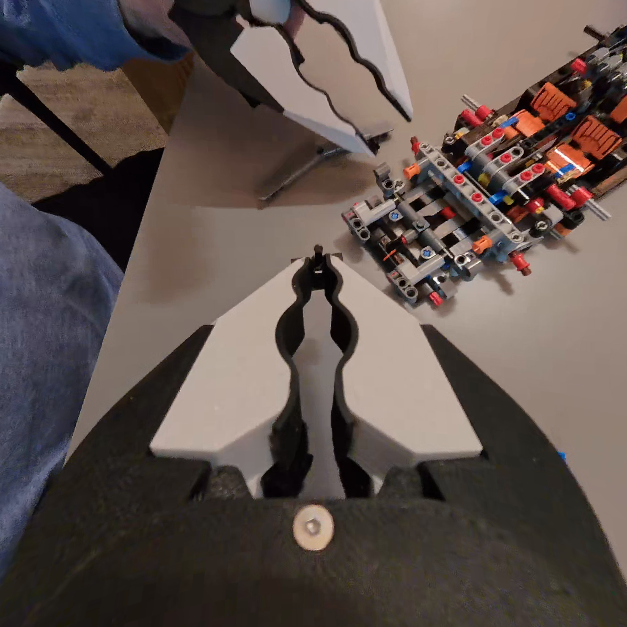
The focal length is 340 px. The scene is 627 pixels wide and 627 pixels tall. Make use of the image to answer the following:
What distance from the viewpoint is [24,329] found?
0.682 ft

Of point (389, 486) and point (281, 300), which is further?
point (281, 300)

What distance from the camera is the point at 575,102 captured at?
7.65 inches

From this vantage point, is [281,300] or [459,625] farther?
[281,300]

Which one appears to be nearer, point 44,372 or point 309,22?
point 44,372

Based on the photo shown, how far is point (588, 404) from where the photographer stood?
0.18m

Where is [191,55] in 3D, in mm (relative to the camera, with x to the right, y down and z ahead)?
(-204, -435, 546)

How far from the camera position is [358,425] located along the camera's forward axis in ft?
0.23

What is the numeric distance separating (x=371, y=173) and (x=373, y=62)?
72 mm

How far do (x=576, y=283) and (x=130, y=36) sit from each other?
0.34 metres

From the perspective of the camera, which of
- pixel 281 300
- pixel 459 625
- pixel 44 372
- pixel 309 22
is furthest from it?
pixel 309 22

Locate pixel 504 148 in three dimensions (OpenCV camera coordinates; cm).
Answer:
(11.8, -10.3, 20.3)

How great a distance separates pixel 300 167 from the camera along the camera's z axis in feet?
0.80

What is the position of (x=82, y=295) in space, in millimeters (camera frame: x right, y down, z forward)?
(-174, -15, 260)

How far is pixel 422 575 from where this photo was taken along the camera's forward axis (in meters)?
0.05

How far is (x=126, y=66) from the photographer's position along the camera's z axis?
57.1cm

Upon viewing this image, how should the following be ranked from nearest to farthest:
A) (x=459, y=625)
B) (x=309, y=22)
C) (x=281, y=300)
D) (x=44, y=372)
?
(x=459, y=625) < (x=281, y=300) < (x=44, y=372) < (x=309, y=22)

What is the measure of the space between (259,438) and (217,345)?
2.9cm

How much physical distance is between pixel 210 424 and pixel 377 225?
0.605 ft

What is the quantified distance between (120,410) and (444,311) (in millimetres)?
183

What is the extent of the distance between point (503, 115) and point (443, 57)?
0.10 metres

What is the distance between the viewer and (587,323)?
0.19 m

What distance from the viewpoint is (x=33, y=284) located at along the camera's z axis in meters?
0.22
